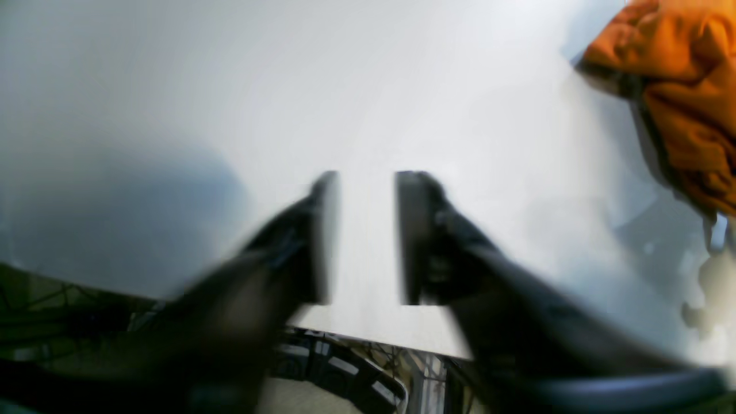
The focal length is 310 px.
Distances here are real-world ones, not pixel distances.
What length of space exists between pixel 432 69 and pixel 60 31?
10.19 inches

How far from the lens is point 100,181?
19.2cm

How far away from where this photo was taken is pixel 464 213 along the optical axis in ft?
0.66

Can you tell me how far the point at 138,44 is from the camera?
21.1 cm

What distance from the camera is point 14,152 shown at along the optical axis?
7.60 inches

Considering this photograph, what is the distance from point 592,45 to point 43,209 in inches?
15.17

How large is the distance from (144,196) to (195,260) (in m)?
0.05

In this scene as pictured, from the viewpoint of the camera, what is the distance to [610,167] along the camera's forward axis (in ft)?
0.71

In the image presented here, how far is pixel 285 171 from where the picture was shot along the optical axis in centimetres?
19.9

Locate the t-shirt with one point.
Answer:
[685,87]

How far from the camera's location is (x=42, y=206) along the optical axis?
0.19 meters

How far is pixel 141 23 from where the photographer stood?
0.703 feet

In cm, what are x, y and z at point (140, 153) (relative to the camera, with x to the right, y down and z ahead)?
(-14.8, -3.6, 19.6)

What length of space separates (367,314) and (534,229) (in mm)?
122

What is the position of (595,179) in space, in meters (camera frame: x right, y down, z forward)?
(0.153, -0.022, 0.214)
